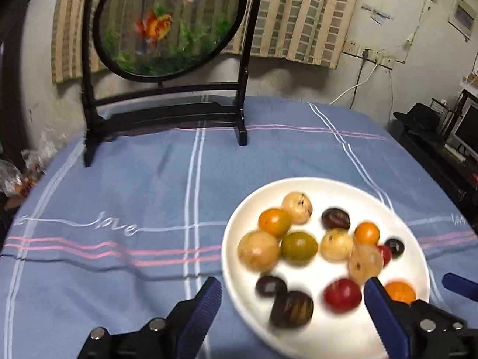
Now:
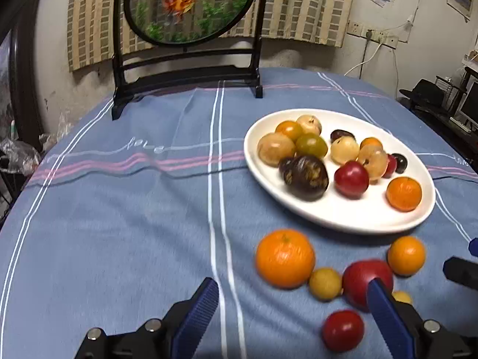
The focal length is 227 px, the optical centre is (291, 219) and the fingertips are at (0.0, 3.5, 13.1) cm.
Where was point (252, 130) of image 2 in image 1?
[233, 221]
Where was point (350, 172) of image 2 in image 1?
[340, 297]
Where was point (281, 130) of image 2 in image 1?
[265, 224]
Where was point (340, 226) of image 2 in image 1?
out of view
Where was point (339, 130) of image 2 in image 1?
[332, 210]
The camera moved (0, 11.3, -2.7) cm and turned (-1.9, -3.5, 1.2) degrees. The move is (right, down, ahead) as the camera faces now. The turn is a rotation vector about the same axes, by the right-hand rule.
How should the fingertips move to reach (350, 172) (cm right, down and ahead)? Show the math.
In image 1: (340, 297)
Lens distortion: small
Corrected for the turn = (340, 297) rotated by (1.9, 3.5, -1.2) degrees = (356, 289)
Disparity in y = 289 − 172 = 117 px
Pixels from centre = 289 − 219 = 70 px
Depth = (focal length × move down − pixels from centre × move ahead) ÷ disparity = (227 × 11.3 − 70 × (-2.7)) ÷ 117 = (2565.1 − (-189)) ÷ 117 = 2754.1 ÷ 117 = 23.5 cm
Right of the camera ≈ 6.3 cm
Down from the camera ≈ -5.1 cm
Offset = (right, down, depth) − fingertips = (6.3, -5.1, 23.5) − (0.0, 3.5, 13.1) = (6.3, -8.6, 10.4) cm
If I closed now, would that point be between the fingertips? no
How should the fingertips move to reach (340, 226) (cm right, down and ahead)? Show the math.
In image 1: out of view, so can't triangulate
Depth ≈ 18.9 cm
Right of the camera = (x − centre x) × depth ÷ focal length = (340 − 291) × 18.9 ÷ 227 = 4.1 cm
Down from the camera = (y − centre y) × depth ÷ focal length = (226 − 219) × 18.9 ÷ 227 = 0.6 cm
Offset = (right, down, depth) − fingertips = (4.1, 0.6, 18.9) − (0.0, 3.5, 13.1) = (4.1, -2.9, 5.8) cm
If I closed now, would that point be between the fingertips? no
